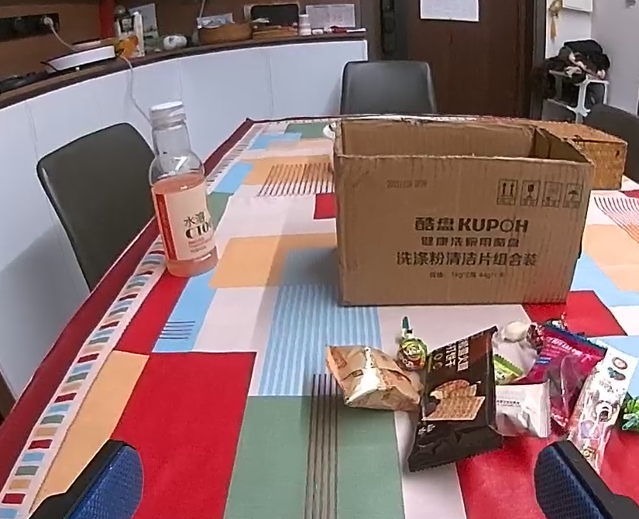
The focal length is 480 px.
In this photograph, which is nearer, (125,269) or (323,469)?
(323,469)

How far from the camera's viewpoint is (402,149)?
1.702ft

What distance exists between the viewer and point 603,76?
200.3cm

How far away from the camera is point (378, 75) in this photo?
73.71 inches

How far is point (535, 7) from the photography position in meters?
2.13

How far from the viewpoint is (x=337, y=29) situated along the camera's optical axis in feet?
7.07

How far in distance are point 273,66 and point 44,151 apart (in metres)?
1.25

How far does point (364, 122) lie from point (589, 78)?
210.3cm

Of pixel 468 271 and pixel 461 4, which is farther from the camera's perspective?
pixel 461 4

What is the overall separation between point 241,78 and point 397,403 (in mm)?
2073

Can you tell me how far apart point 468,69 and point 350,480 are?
104.41 inches

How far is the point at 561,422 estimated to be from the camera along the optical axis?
0.29 meters

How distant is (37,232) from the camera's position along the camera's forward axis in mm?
1083

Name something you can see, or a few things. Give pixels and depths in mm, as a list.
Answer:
- tan bread pack (371, 376): 312 mm
- green lollipop (637, 410): 274 mm
- black biscuit pack (458, 407): 283 mm
- pink wrapper (564, 366): 311 mm
- white pack (523, 407): 284 mm
- open cardboard box (461, 217): 400 mm

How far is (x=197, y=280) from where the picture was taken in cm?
53.0

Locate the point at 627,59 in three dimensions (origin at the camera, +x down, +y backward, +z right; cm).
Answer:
(-101.4, -180.2, 145.7)

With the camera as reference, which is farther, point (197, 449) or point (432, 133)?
point (432, 133)

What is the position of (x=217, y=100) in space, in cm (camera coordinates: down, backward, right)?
(-76.6, -215.9, -48.8)
